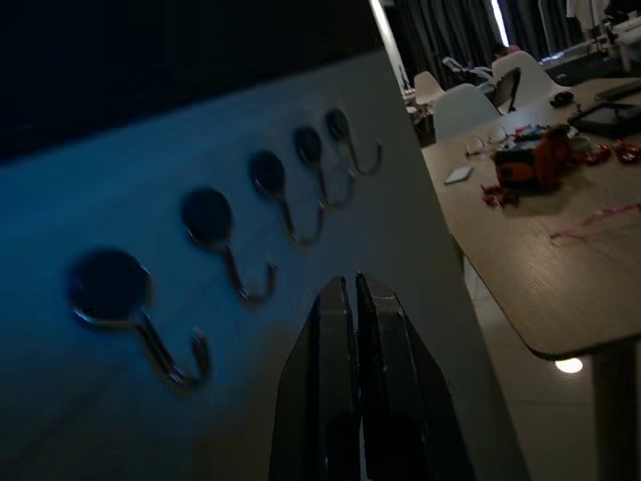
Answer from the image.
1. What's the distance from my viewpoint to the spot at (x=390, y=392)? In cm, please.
~7 centimetres.
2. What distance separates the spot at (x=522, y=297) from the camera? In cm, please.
~50 centimetres.
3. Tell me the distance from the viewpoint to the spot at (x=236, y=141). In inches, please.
~6 inches.
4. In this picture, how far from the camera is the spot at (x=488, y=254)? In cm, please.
~63 centimetres.
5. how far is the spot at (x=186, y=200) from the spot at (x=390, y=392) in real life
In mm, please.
~94 millimetres.
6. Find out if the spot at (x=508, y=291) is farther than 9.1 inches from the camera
Yes.
